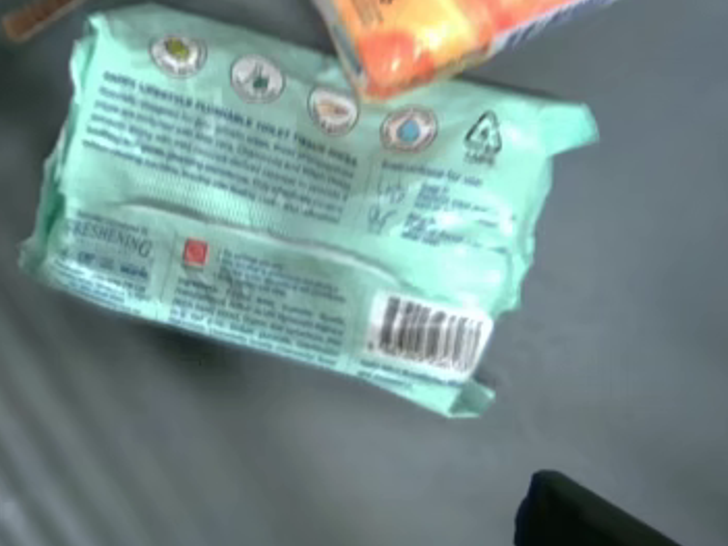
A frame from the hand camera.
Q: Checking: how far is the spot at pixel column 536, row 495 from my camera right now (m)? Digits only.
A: 0.099
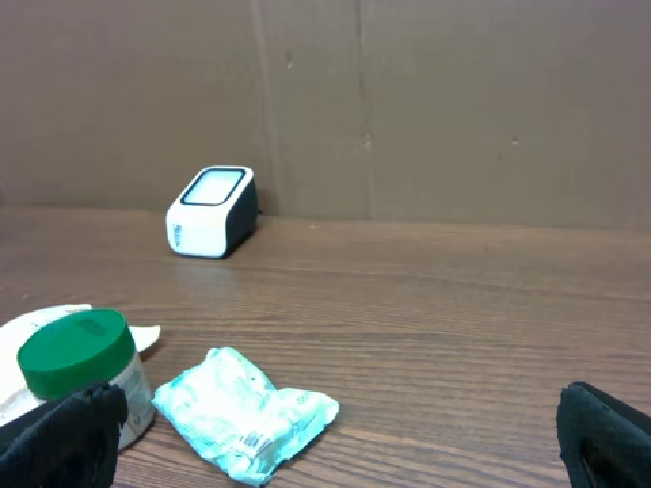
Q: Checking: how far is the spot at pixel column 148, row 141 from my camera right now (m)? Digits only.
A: 0.727
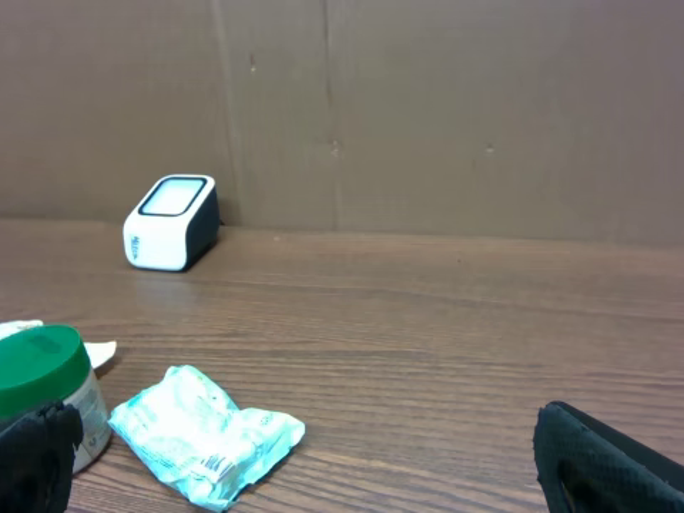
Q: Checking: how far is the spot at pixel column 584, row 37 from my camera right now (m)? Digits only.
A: 0.499
